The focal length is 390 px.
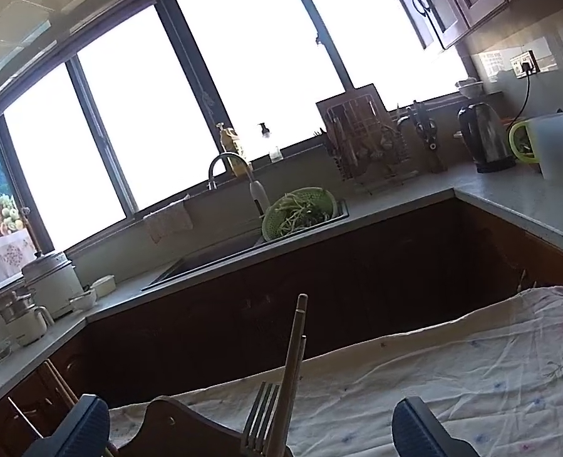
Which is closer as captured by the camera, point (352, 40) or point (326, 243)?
point (326, 243)

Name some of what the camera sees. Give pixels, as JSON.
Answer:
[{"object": "wooden chopsticks", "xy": [290, 364]}]

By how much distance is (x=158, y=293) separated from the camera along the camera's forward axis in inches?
51.36

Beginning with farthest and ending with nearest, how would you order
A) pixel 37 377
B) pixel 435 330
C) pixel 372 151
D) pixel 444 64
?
pixel 444 64 → pixel 372 151 → pixel 37 377 → pixel 435 330

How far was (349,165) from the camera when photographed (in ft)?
4.961

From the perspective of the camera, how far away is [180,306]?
130.3cm

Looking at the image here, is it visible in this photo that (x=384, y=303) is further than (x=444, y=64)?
No

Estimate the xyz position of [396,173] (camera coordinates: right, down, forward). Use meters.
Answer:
(0.467, -0.234, 1.515)

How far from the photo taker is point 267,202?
1631 millimetres

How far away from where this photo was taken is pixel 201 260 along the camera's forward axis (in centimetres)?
166.9

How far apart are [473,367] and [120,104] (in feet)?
6.960

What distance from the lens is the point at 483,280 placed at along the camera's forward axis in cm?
105.5

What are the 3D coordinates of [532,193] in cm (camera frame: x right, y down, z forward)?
(57.9, -10.5, 75.5)

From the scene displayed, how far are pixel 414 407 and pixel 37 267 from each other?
1900 mm

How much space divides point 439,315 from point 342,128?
2.587 feet

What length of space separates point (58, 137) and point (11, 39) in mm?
711

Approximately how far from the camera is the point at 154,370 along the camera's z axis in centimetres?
137.4

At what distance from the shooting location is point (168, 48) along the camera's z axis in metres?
1.873
